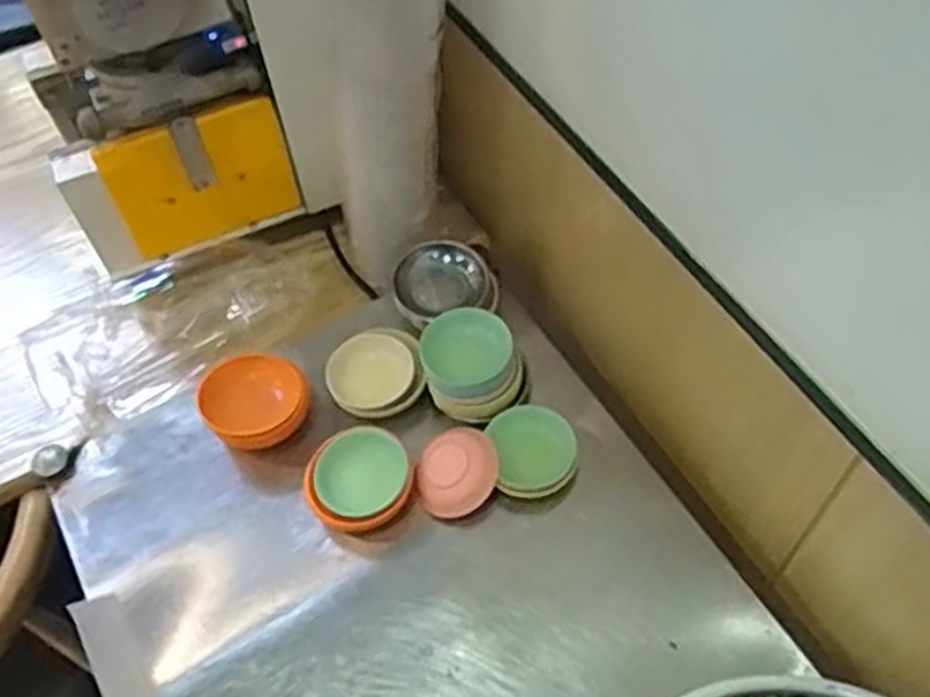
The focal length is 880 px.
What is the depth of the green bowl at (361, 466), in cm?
79.3
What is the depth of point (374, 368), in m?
0.833
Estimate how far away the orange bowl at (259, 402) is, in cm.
83.2
